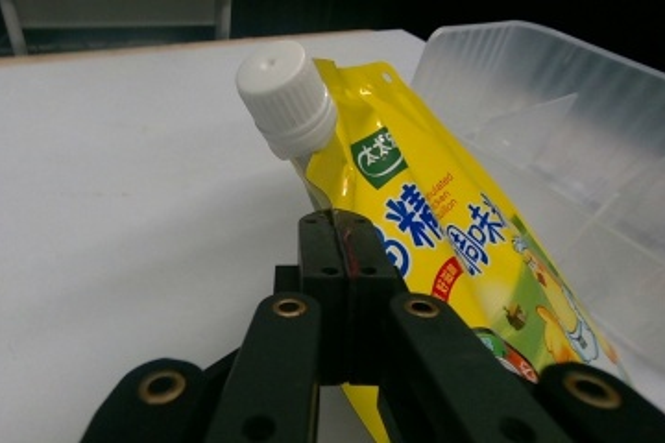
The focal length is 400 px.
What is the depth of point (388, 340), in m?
0.074
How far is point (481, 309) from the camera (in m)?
0.127
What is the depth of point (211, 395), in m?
0.060
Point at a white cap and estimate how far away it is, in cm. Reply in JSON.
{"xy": [283, 95], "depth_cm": 11.8}
